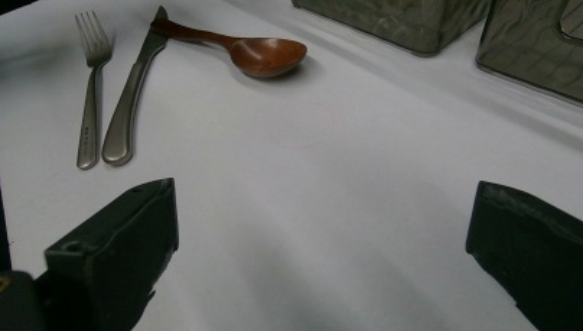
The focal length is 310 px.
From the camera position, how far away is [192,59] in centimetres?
25.9

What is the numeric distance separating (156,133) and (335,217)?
13.4 cm

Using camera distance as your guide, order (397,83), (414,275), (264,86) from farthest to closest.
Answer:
(264,86)
(397,83)
(414,275)

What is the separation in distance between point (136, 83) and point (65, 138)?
6.4 cm

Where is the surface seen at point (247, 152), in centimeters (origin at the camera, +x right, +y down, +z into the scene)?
(-2.5, -0.7, 18.2)

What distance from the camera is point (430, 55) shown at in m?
0.205

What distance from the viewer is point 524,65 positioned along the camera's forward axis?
0.171 meters

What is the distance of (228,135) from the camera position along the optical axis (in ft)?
0.636

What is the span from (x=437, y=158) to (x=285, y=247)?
87 mm

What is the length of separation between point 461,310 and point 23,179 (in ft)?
0.844

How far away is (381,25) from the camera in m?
0.217

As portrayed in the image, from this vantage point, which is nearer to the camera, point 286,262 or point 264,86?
point 286,262

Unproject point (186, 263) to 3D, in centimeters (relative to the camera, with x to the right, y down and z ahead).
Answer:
(-4.8, 4.5, 14.4)

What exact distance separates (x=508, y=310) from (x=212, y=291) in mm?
113

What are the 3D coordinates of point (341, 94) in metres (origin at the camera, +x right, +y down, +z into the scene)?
(0.031, -0.044, 0.198)

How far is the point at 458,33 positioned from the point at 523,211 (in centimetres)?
18.2

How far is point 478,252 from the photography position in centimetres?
8.1

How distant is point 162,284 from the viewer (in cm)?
14.0

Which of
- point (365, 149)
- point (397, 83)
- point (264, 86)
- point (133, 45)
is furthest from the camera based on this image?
point (133, 45)

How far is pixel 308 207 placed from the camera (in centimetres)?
15.1

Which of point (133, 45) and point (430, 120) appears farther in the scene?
point (133, 45)

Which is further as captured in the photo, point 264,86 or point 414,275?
point 264,86

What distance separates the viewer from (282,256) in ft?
0.453
